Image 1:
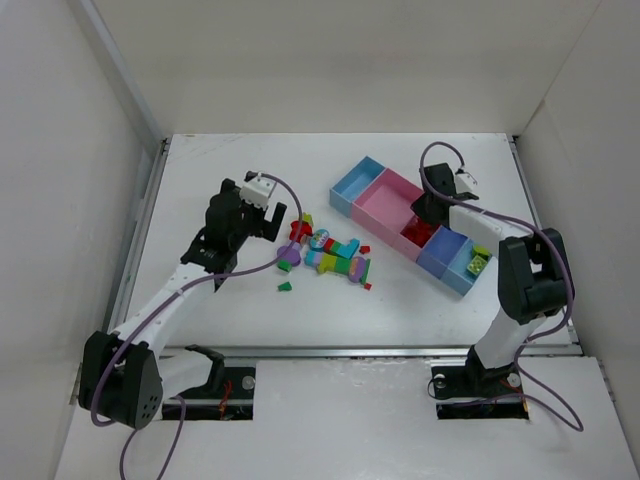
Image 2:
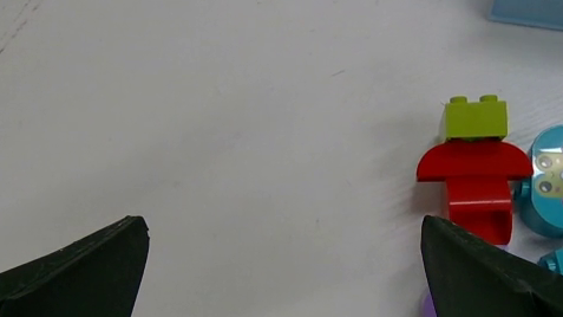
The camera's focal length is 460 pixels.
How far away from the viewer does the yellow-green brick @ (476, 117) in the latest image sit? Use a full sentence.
Measured from the camera, the yellow-green brick @ (476, 117) in the latest image is 24.7 centimetres away.
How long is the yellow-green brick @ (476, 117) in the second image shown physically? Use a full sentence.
Taking its longest dimension, the yellow-green brick @ (476, 117) in the second image shown measures about 3.3 centimetres.
